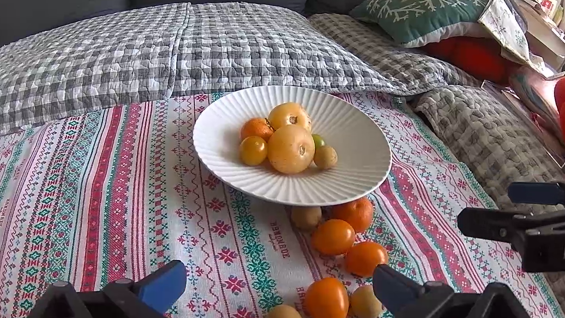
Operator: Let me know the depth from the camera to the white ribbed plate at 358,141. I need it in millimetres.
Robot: 330 millimetres
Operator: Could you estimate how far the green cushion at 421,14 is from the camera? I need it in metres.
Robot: 0.477 metres
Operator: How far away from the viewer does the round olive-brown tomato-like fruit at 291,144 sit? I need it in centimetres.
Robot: 28.4 centimetres
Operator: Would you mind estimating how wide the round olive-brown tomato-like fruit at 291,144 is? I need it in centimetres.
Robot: 4.8 centimetres
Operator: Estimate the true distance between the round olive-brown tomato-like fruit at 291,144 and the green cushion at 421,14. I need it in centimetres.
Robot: 49.0 centimetres
